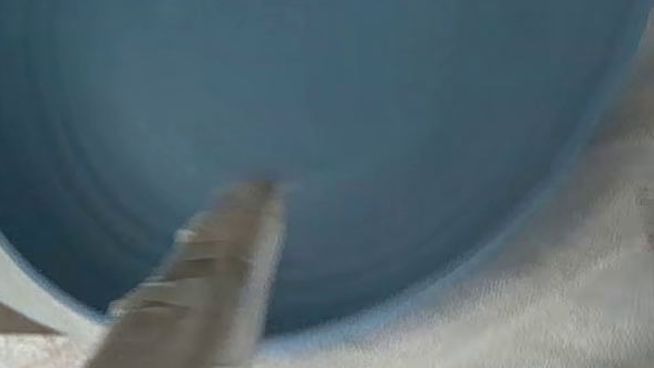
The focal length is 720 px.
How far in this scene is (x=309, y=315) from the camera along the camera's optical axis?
156mm

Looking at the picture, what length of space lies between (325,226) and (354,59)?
3.9cm

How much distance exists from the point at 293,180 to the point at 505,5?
6.2 centimetres

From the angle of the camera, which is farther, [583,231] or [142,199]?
[142,199]

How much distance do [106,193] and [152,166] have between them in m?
0.01

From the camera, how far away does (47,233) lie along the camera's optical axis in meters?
0.20

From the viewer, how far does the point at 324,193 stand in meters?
0.17

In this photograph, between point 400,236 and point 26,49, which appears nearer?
point 400,236

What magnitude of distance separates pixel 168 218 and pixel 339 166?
49mm

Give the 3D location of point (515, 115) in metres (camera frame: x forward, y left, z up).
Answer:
(0.146, -0.039, 0.014)

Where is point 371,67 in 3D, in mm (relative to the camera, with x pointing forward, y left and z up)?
(164, -11, 26)

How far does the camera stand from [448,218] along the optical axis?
0.481 ft

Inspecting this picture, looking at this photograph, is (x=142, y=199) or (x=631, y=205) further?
(x=142, y=199)

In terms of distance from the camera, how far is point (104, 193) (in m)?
0.20

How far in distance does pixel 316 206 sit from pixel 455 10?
53mm

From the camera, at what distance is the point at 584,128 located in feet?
0.42

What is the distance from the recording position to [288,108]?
0.17 metres

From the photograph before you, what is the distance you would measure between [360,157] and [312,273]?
0.03 m

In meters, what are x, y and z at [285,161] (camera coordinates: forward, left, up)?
(0.172, 0.009, 0.005)

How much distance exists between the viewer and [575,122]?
0.13m

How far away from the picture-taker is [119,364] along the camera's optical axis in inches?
3.24
